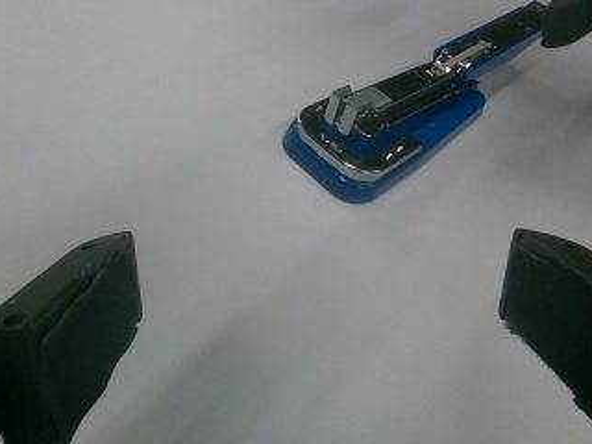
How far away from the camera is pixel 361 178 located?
7.35 inches

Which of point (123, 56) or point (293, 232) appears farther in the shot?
point (123, 56)

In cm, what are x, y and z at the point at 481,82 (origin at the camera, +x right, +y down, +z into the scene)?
(13.0, -9.8, 28.6)

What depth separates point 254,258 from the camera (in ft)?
0.543

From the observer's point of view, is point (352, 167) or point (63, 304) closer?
point (63, 304)

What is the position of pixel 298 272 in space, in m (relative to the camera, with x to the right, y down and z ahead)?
(0.001, 0.021, 0.166)

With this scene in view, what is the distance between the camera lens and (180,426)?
0.124 meters

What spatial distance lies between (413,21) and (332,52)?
98 millimetres

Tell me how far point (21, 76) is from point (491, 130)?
0.270 m

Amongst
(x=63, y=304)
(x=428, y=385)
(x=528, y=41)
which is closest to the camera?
(x=63, y=304)

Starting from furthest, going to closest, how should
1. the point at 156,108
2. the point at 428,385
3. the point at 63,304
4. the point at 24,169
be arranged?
1. the point at 156,108
2. the point at 24,169
3. the point at 428,385
4. the point at 63,304

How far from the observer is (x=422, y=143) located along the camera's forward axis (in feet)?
0.713

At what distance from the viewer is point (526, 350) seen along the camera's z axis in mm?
164

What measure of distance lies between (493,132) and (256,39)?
16.3 centimetres

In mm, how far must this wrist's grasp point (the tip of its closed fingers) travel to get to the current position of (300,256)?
57

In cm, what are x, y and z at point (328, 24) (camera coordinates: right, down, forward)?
(2.4, -14.5, 29.6)

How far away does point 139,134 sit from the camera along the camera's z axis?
0.640 ft

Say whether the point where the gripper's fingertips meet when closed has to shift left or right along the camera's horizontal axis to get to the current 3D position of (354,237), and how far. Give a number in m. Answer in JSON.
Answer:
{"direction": "right", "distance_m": 0.021}

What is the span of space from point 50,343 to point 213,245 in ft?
0.347

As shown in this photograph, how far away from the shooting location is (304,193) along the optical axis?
0.630 feet

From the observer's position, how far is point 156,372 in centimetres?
13.2

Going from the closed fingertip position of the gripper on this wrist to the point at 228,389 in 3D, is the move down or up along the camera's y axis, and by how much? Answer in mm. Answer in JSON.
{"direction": "down", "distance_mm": 48}

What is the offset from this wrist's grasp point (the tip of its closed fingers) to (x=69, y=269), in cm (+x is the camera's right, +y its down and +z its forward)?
(-4.7, 0.1, -4.2)

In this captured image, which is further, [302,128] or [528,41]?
[528,41]

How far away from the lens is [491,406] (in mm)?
147

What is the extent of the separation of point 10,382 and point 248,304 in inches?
3.87

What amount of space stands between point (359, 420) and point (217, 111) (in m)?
0.163
